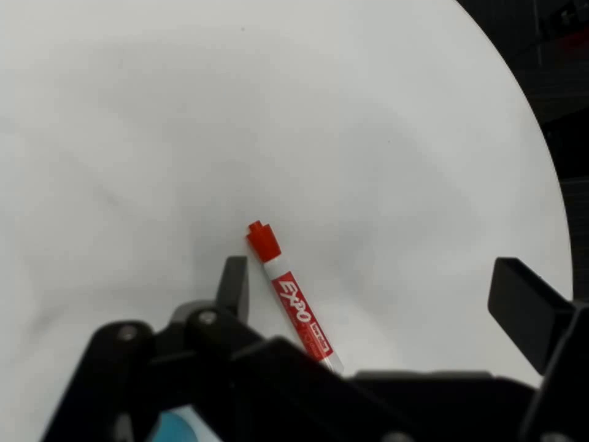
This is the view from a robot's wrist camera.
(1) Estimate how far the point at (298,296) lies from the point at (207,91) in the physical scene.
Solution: Straight-line distance, the point at (207,91) to the point at (298,296): 15.9 centimeters.
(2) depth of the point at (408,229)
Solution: Seen from the camera, the point at (408,229) lies at a depth of 33.0 centimeters.
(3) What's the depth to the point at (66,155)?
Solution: The estimated depth of the point at (66,155) from the camera is 31.6 centimeters.
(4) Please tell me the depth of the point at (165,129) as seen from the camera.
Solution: Relative to the camera, the point at (165,129) sits at a depth of 32.0 centimeters.
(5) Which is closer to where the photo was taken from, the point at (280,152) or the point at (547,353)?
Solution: Measured from the camera, the closer of the point at (280,152) and the point at (547,353) is the point at (547,353).
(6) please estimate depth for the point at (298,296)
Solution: The depth of the point at (298,296) is 31.0 centimeters.
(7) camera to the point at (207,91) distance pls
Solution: In camera coordinates, the point at (207,91) has a depth of 32.2 centimeters.
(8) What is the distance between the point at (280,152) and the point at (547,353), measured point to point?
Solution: Taking depth into account, the point at (280,152) and the point at (547,353) are 22.9 centimeters apart.
